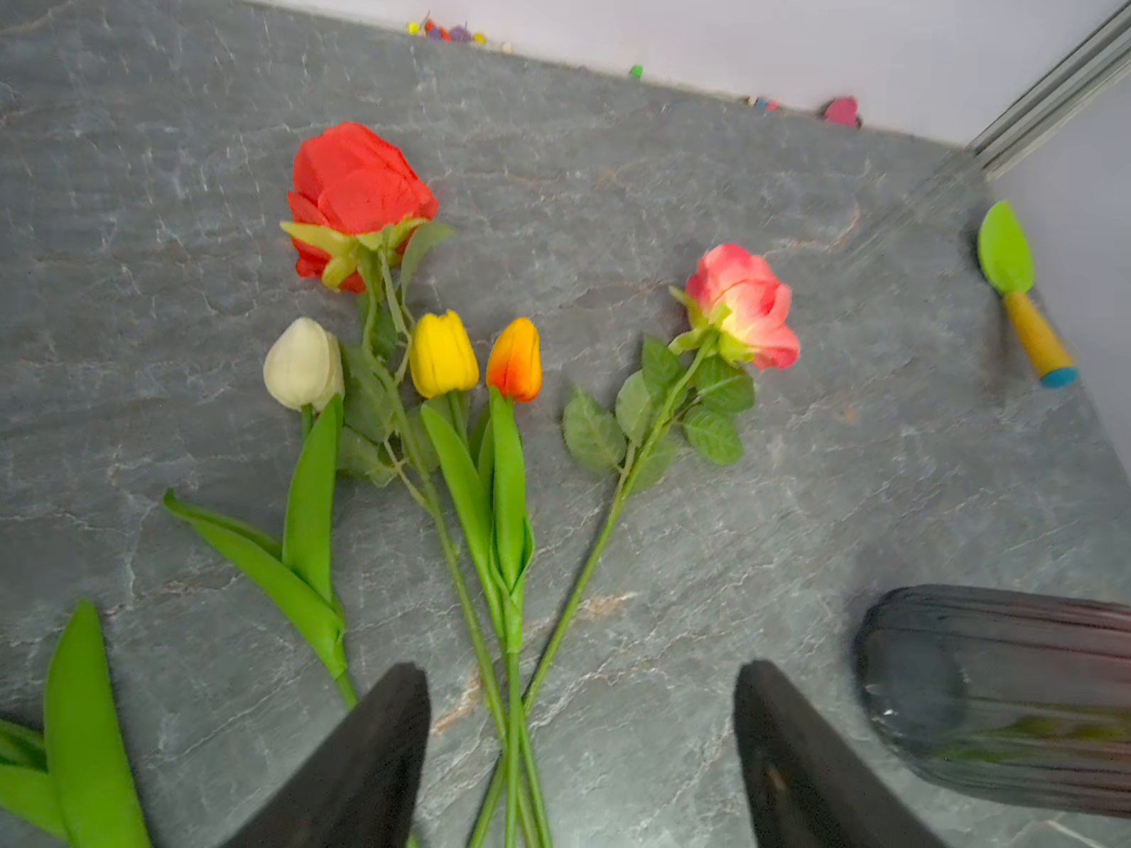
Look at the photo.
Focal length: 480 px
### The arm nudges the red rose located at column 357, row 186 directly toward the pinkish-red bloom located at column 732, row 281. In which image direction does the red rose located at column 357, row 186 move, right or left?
Right

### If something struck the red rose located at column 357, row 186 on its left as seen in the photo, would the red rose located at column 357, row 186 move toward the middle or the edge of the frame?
The middle

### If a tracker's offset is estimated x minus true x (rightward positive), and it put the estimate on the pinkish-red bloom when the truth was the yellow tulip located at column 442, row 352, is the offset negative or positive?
Positive

